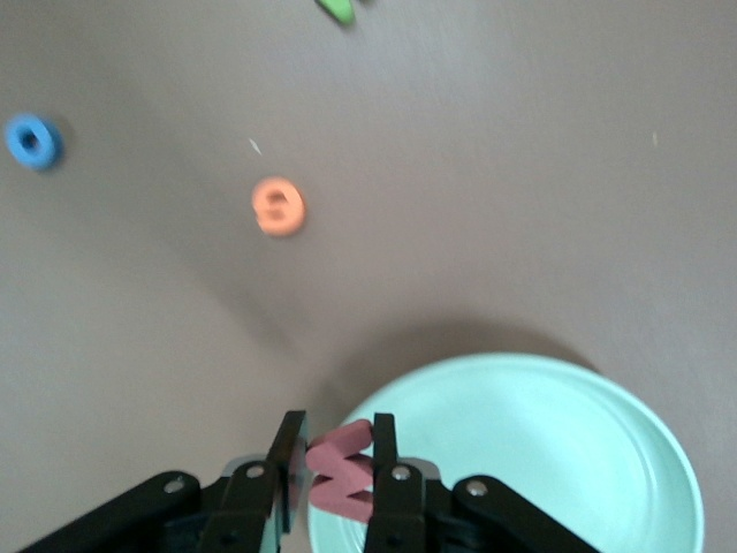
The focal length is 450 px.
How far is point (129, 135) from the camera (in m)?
0.231
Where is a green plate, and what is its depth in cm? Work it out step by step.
Pixel: (531, 421)
Edge pixels: (399, 378), (701, 506)
Size in the image = sqrt((701 - 399)**2 + (506 - 378)**2) = 328 px
True size ~ 16.0 cm
Depth = focal length * true size / size in the image = 450 * 16.0 / 328 = 22.0 cm
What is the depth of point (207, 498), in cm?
11.4
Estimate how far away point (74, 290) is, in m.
0.252
